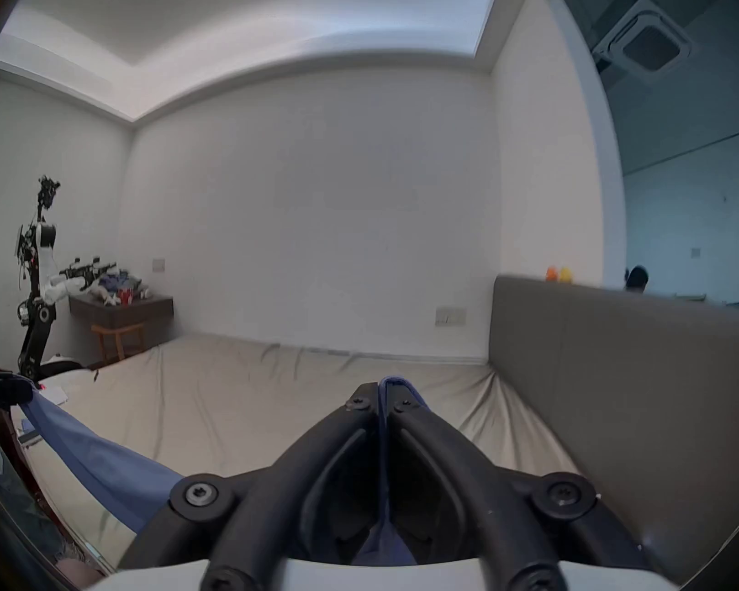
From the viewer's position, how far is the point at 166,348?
128.4 cm

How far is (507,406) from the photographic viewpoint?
3.196 ft

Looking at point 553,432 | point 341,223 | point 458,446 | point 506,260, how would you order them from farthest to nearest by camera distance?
1. point 341,223
2. point 506,260
3. point 553,432
4. point 458,446

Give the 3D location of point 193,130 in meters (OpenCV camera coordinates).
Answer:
(-1.493, -1.332, 1.543)

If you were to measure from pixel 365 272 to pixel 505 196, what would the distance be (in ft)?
3.08

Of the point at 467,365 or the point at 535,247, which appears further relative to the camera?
the point at 467,365

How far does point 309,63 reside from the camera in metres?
1.27

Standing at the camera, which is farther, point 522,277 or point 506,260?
point 506,260

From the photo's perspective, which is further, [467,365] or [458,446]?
[467,365]

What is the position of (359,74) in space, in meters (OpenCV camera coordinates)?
(-0.092, -1.505, 1.342)

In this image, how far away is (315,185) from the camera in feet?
4.80

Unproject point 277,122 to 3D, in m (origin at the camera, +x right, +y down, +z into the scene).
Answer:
(-0.657, -1.175, 1.454)

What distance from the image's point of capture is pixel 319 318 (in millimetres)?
1536

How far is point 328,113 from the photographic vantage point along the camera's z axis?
1403mm

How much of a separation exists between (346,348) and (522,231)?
1.17m

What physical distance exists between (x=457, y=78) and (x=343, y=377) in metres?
1.99

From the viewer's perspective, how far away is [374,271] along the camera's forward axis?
1.47 metres

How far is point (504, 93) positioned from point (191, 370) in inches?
92.87

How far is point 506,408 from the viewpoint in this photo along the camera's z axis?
95.4 centimetres

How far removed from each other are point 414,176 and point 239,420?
4.822 ft

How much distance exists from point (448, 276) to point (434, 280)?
0.08 m

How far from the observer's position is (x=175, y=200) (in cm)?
161.1

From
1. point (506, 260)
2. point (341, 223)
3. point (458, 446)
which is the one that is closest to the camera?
point (458, 446)
